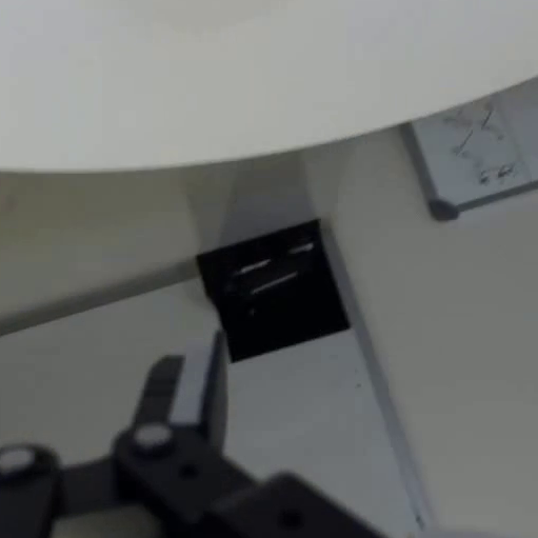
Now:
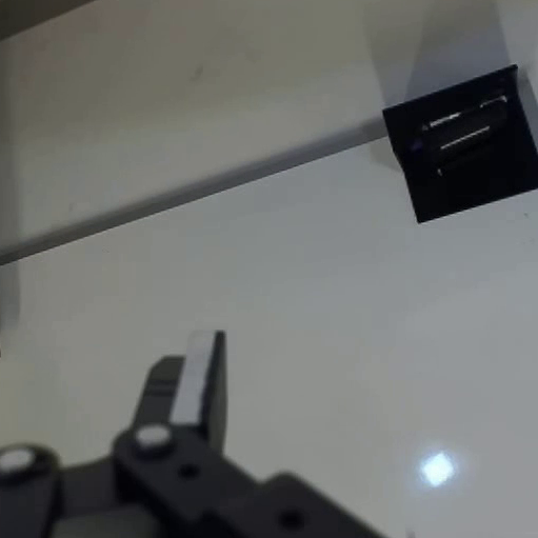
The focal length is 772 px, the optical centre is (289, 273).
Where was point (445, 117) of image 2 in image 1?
[256, 263]
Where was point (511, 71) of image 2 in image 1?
[315, 223]
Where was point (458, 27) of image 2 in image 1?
[268, 177]
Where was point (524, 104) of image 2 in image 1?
[328, 253]
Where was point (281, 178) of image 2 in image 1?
[94, 315]
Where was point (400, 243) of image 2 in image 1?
hidden
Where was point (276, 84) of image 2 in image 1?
[91, 221]
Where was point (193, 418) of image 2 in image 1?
on the gripper
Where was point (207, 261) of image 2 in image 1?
[13, 401]
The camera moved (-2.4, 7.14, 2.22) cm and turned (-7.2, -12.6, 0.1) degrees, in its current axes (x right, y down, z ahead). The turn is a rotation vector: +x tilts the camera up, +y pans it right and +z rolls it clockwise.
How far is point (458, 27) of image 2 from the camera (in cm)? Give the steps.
In image 1: (268, 177)
Lens distortion: small
Corrected for the turn = (268, 177) rotated by (7.2, 12.6, -0.1) degrees = (441, 73)
Shift in y = 73 - 27 = 46 px
Pixels from centre = 73 - 273 = -200 px
Depth = (focal length × move down - pixels from centre × move ahead) / shift = (772 × 7.14 - (-200) × 2.22) / 46 = (5512.08 - (-444)) / 46 = 5956.08 / 46 = 129.5 cm
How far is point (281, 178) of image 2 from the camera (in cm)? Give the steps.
In image 1: (94, 315)
Lens distortion: small
Corrected for the turn = (94, 315) rotated by (7.2, 12.6, -0.1) degrees = (268, 218)
Shift in y = 218 - 178 = 40 px
Pixels from centre = 218 - 273 = -55 px
Depth = (focal length × move down - pixels from centre × move ahead) / shift = (772 × 7.14 - (-55) × 2.22) / 40 = (5512.08 - (-122.1)) / 40 = 5634.18 / 40 = 140.9 cm
